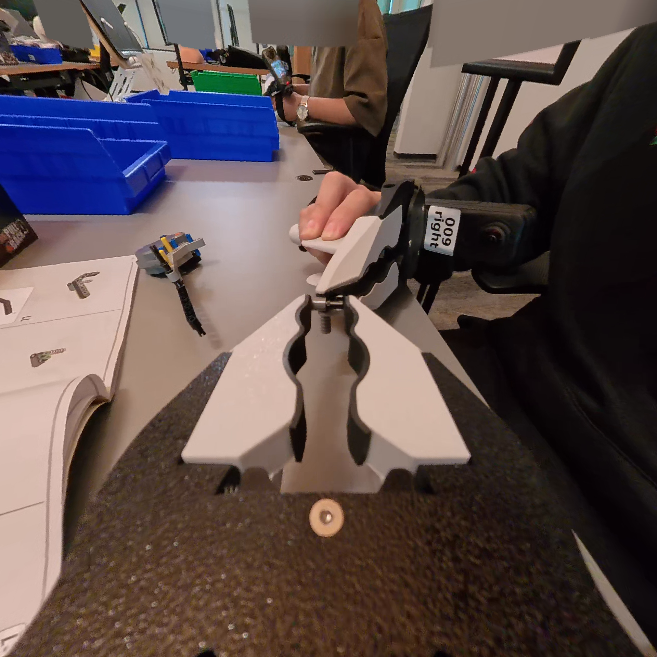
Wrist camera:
(1) Find the distance between pixel (221, 379) and the camera. Report lengths in cm. Answer in JSON.
Solution: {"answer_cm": 8.5}
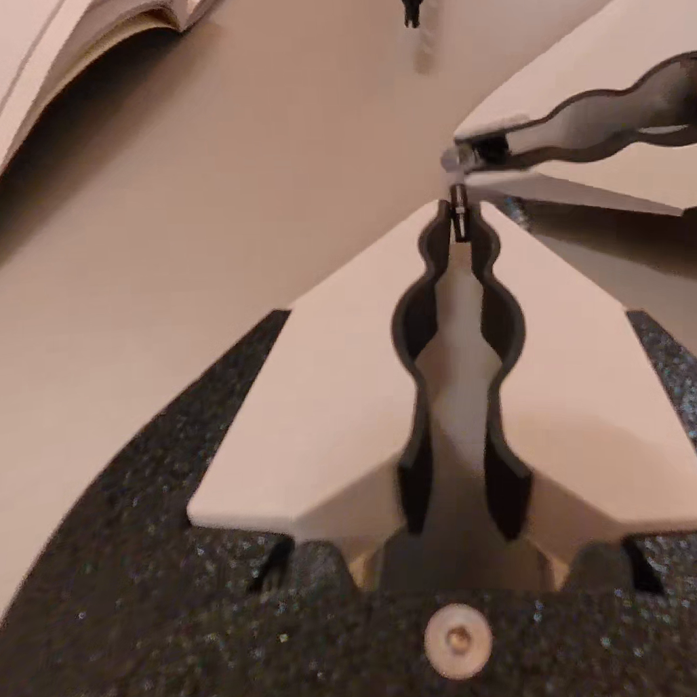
(2) Find the distance between pixel (573, 171) and the camera. Report lengths in cm. Answer in JSON.
Solution: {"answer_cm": 13.8}
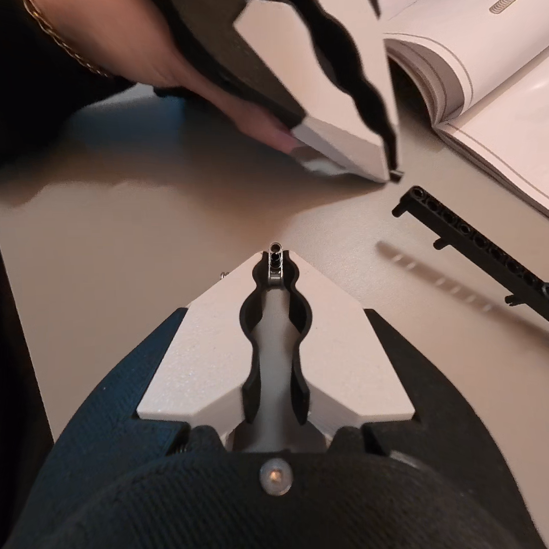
(3) Find the distance between pixel (9, 105) and the camera. Report lengths in cm. Answer in JSON.
Solution: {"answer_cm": 16.3}
